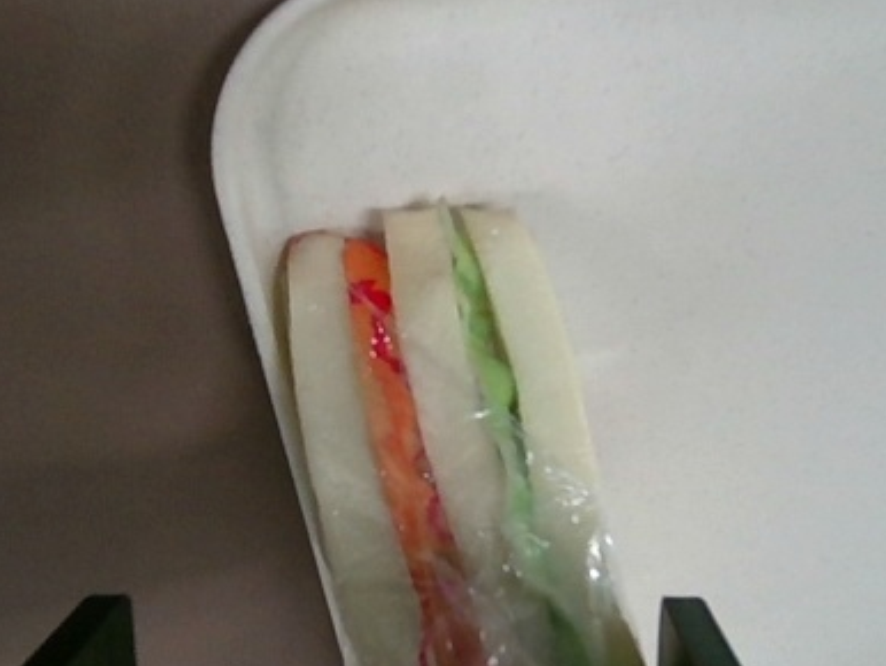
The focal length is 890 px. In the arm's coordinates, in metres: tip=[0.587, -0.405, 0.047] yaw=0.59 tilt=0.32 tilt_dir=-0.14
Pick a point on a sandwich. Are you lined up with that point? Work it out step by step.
Sandwich: pixel (444, 522)
Spot straight below the gripper: (403, 609)
Gap right in the picture ≈ 0.006 m
Gap up in the picture ≈ 0.024 m
Picture right, in the arm's axes = (cos(yaw), sin(yaw)) = (cos(0.59), sin(0.59)) = (0.831, 0.556)
Picture up, in the arm's axes = (-sin(yaw), cos(yaw)) = (-0.556, 0.831)
Move = gap right · picture right + gap up · picture up = 0.006 · (0.831, 0.556) + 0.024 · (-0.556, 0.831) = (-0.008, 0.023) m
Target = tip + move = (0.587, -0.405) + (-0.008, 0.023) = (0.579, -0.382) m
Length of the move = √((-0.008)² + 0.023²) = 0.024 m
Lined up (within 0.02 m)? 0.024 ≥ 0.02, so no
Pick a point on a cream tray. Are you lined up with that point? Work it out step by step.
Cream tray: pixel (880, 223)
Spot straight below the gripper: (403, 609)
Gap right in the picture ≈ 0.126 m
Gap up in the picture ≈ 0.052 m
Picture right, in the arm's axes = (cos(yaw), sin(yaw)) = (cos(0.59), sin(0.59)) = (0.831, 0.556)
Picture up, in the arm's axes = (-sin(yaw), cos(yaw)) = (-0.556, 0.831)
Move = gap right · picture right + gap up · picture up = 0.126 · (0.831, 0.556) + 0.052 · (-0.556, 0.831) = (0.076, 0.113) m
Target = tip + move = (0.587, -0.405) + (0.076, 0.113) = (0.663, -0.292) m
Length of the move = √(0.076² + 0.113²) = 0.136 m
Lined up (within 0.02 m)? 0.136 ≥ 0.02, so no
